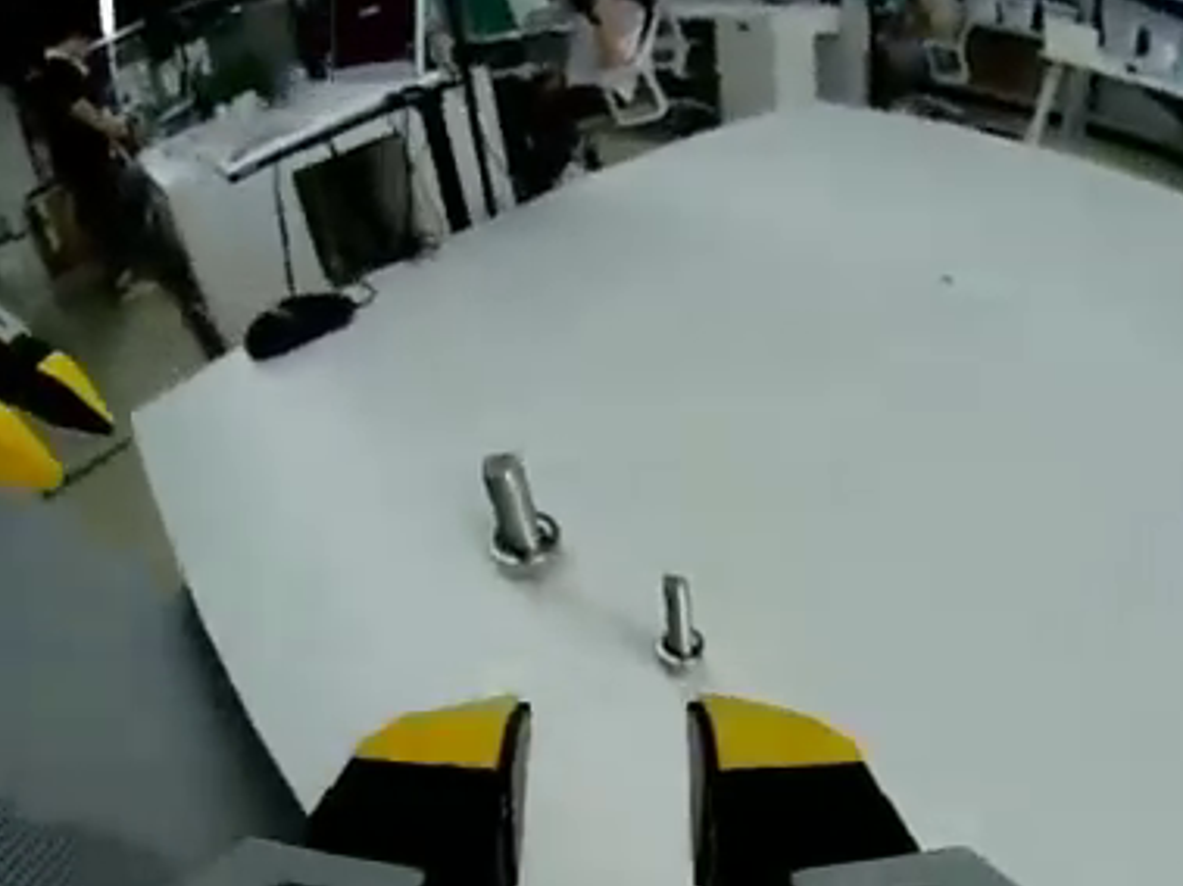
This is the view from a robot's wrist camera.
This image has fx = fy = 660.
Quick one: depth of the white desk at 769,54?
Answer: Its depth is about 297.9cm.
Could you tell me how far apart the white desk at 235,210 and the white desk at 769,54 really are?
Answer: Best guess: 266.0cm.
